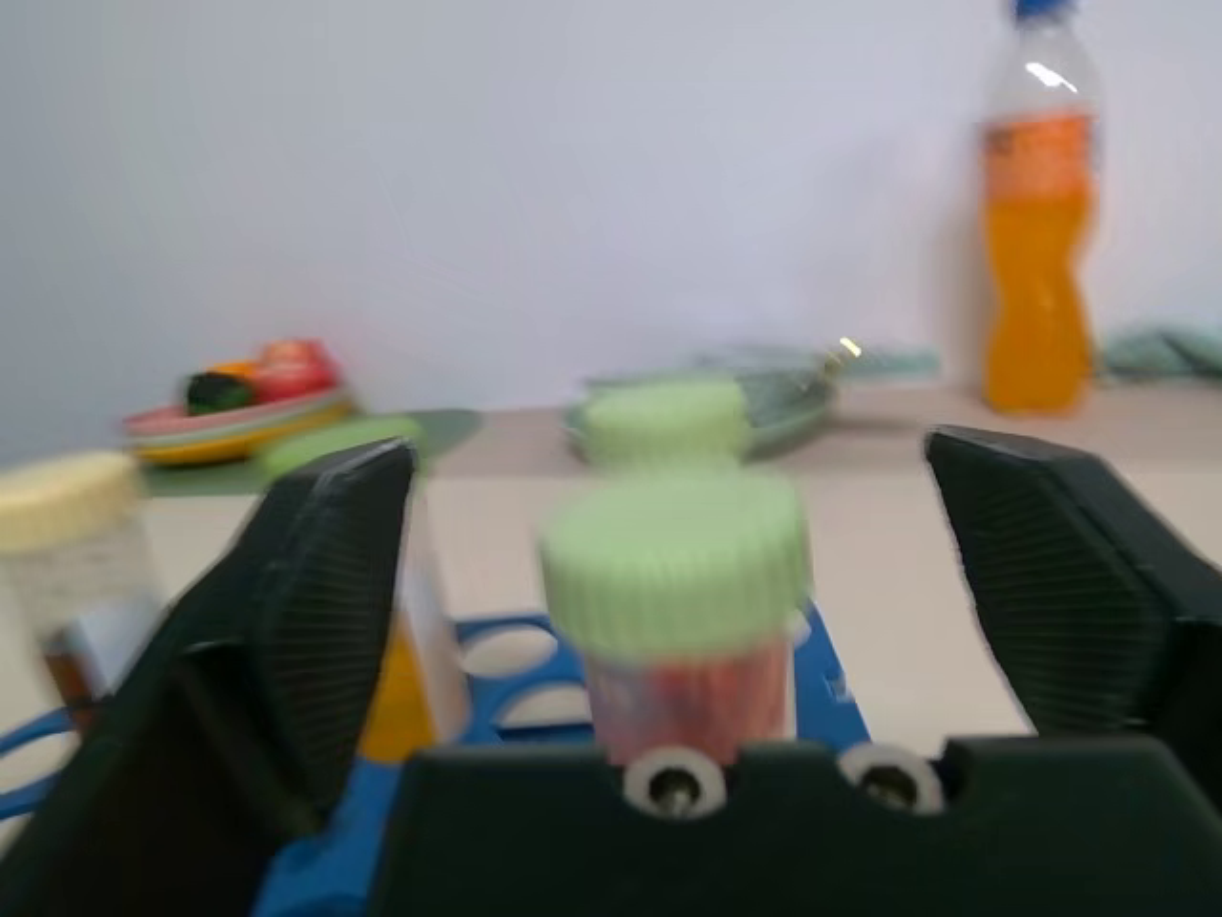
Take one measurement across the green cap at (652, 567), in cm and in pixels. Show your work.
True size ~ 3.9 cm
Edge pixels: (542, 578), (808, 553)
Apparent size = sqrt((808 - 542)**2 + (578 - 553)**2) = 267 px
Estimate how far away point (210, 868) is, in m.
0.063
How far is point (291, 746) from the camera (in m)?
0.067
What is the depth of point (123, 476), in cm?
16.5
